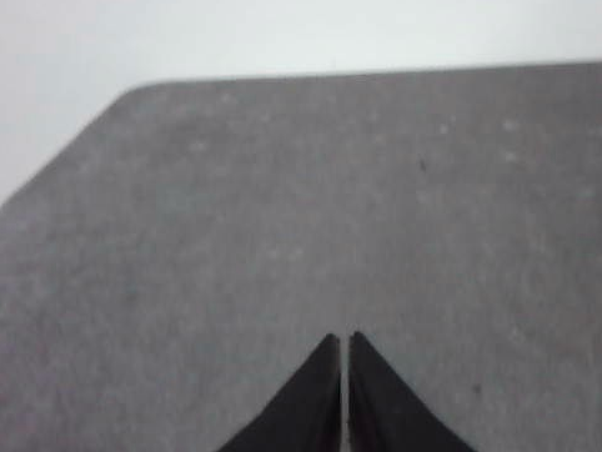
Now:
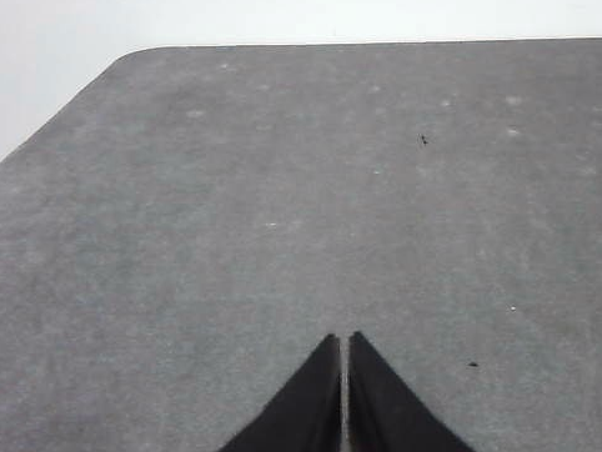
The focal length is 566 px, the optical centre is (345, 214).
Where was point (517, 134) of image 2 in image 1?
[515, 158]
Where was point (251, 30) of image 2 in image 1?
[252, 63]
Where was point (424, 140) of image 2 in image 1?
[423, 166]
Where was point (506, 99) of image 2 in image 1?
[503, 124]
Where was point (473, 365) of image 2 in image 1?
[477, 389]
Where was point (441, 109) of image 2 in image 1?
[439, 135]
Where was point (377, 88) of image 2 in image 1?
[376, 116]
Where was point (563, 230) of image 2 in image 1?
[563, 252]
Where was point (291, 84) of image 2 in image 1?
[292, 114]
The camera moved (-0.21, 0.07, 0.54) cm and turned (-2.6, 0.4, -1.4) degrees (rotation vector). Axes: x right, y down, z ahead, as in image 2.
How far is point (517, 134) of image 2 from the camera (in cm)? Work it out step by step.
In image 1: (515, 158)
Lens distortion: small
Without the rotation = (515, 158) rotated by (2.6, -0.4, 1.4) degrees = (513, 136)
Shift in x = 513 - 517 = -4 px, too small to triangulate
Estimated depth: about 47.6 cm
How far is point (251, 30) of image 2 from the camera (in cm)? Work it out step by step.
In image 1: (252, 63)
Lens distortion: small
Without the rotation = (252, 63) rotated by (2.6, -0.4, 1.4) degrees = (251, 33)
Shift in y = 33 - 30 = 3 px, too small to triangulate
Estimated depth: about 68.2 cm
